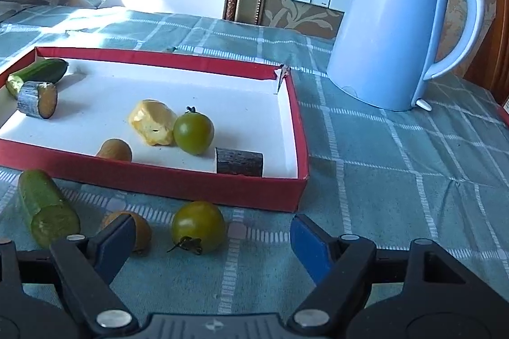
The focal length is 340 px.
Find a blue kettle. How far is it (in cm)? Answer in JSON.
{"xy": [382, 64], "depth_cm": 40.3}
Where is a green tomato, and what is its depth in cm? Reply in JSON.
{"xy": [192, 127], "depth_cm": 28.0}
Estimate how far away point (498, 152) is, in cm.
37.6
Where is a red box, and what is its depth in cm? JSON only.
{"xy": [277, 194], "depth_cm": 23.8}
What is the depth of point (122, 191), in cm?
25.3
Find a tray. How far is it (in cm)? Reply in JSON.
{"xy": [102, 84], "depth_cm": 37.4}
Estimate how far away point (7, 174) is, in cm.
24.8
